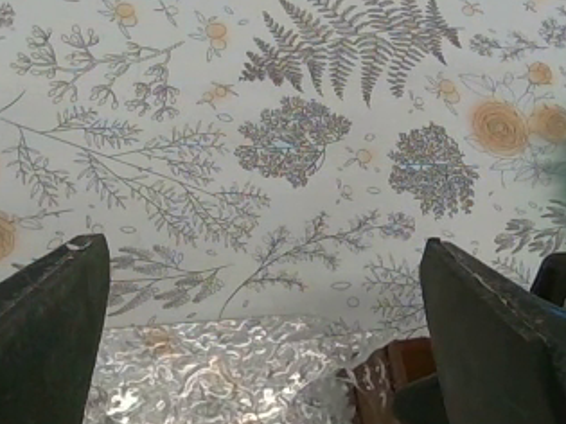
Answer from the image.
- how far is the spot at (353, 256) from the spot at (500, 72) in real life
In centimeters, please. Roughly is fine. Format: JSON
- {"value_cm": 17}
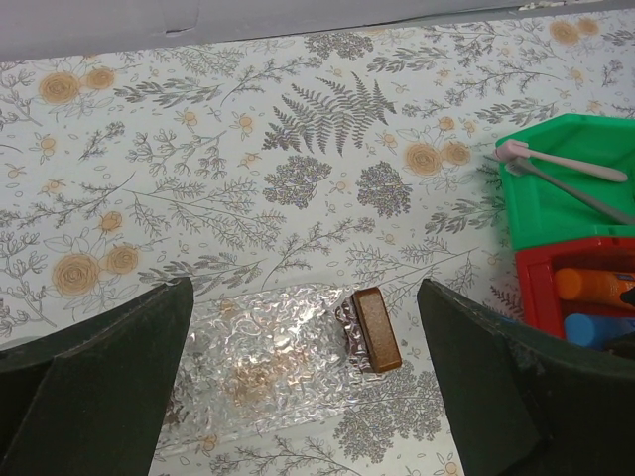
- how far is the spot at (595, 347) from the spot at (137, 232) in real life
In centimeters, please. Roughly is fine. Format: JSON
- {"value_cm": 41}
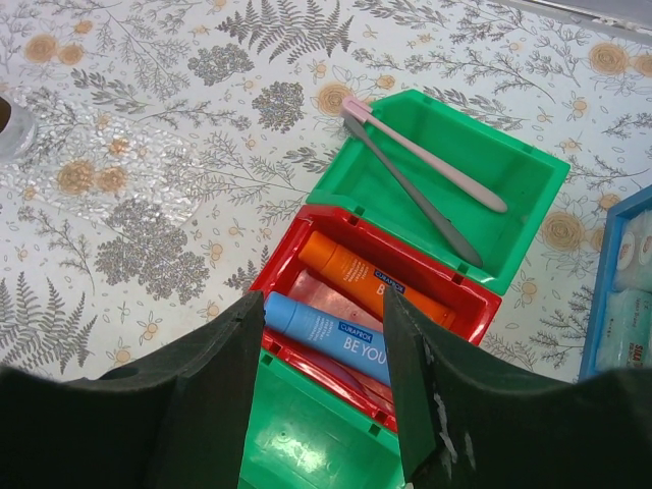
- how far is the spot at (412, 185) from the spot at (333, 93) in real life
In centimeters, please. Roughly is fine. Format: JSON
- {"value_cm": 15}
